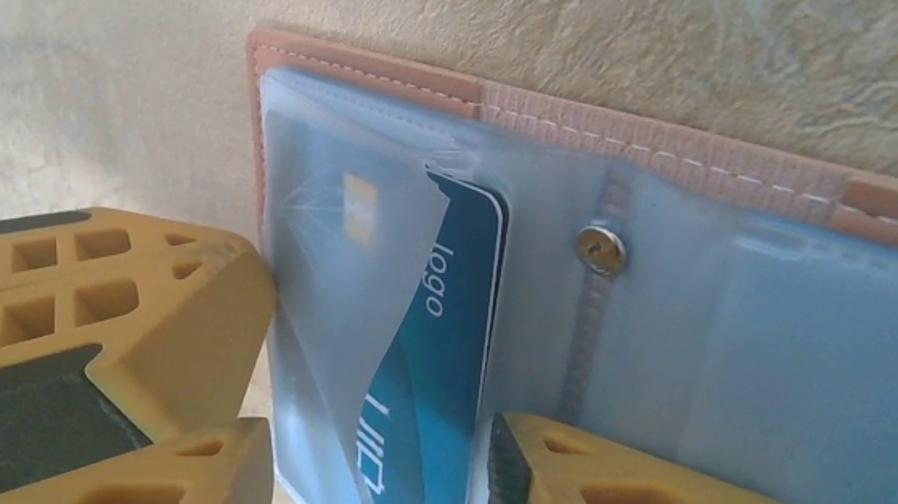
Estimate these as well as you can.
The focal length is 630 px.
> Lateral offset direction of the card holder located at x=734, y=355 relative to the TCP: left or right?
Right.
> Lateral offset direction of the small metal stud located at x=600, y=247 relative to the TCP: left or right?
Right.
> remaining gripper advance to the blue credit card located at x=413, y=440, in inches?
About 0.4in.
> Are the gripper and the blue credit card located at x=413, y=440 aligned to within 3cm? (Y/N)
Y.
